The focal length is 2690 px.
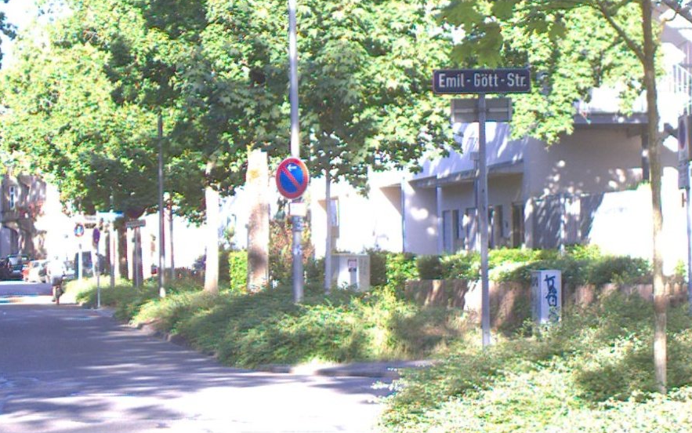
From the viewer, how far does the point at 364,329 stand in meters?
36.5

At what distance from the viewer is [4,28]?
54.4 m

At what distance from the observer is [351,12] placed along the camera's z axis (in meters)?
41.2

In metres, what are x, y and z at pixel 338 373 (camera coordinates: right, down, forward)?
(-0.08, 1.84, 31.81)

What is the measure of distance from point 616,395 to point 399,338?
19347mm

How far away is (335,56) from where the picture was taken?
1638 inches

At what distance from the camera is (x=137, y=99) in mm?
72865

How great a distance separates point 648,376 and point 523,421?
0.85 metres

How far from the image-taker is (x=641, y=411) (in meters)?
14.1

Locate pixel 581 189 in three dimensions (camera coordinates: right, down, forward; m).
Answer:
(5.29, -0.60, 60.70)

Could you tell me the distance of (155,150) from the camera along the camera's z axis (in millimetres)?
73017

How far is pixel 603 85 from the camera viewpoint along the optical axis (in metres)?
50.9

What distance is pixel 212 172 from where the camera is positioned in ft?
220

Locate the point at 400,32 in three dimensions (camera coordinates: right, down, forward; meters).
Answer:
(0.84, -2.82, 41.59)
